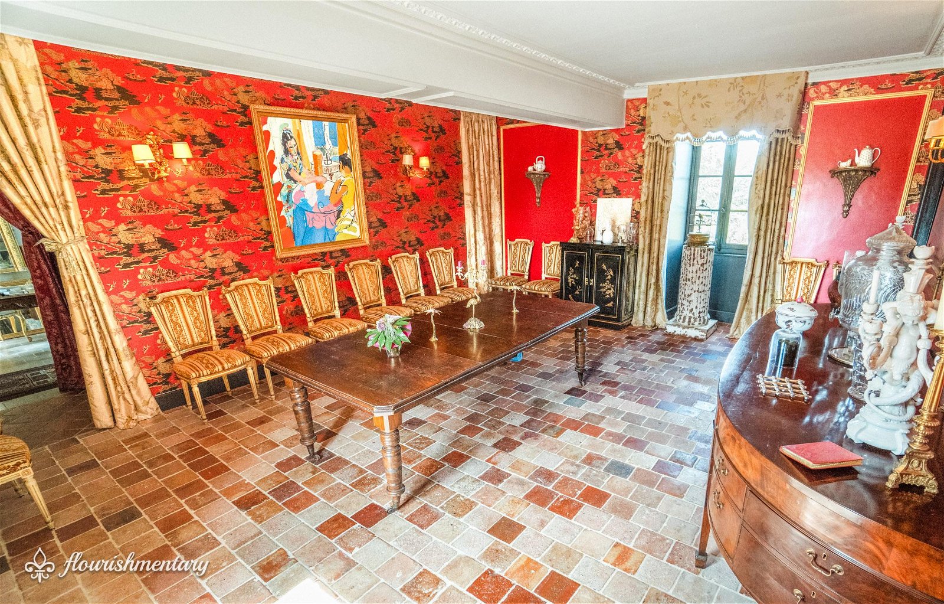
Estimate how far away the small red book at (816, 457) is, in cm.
144.9
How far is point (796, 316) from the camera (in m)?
2.215
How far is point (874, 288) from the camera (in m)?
1.580
